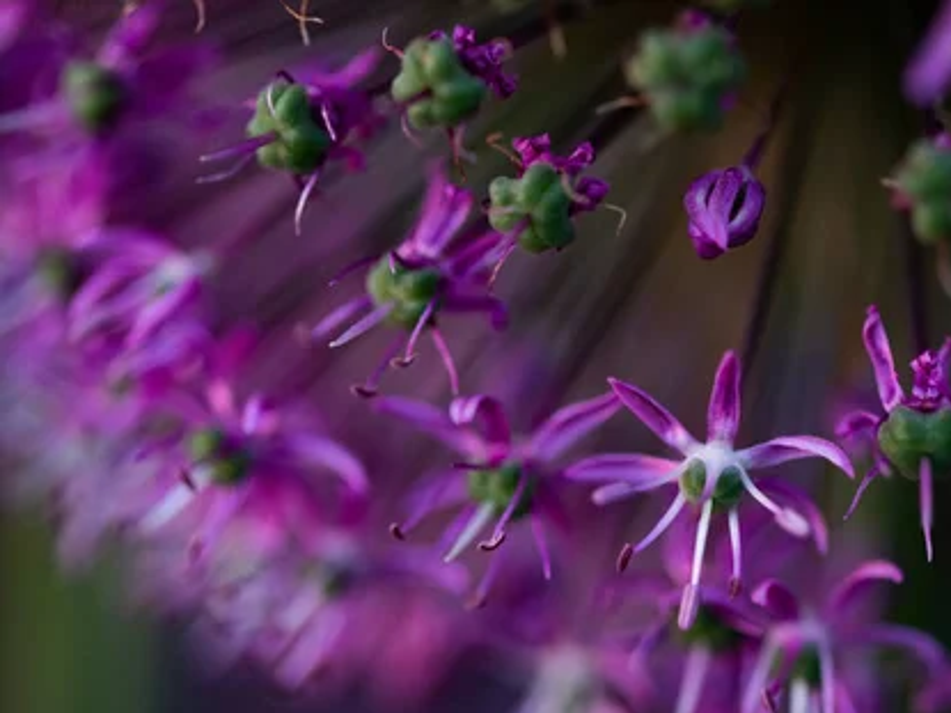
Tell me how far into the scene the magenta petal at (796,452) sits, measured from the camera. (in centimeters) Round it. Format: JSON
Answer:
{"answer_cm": 17}
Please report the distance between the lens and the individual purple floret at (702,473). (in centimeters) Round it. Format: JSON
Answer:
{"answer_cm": 17}
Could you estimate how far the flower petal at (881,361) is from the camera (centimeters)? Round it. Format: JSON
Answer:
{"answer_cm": 16}
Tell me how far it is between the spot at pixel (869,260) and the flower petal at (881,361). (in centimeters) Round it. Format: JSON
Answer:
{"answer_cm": 4}
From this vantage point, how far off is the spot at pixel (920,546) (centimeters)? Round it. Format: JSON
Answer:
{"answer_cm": 20}
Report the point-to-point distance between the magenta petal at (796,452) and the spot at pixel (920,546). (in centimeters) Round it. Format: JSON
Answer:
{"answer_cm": 4}
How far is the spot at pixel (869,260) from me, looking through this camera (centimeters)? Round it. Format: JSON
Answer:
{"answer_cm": 20}
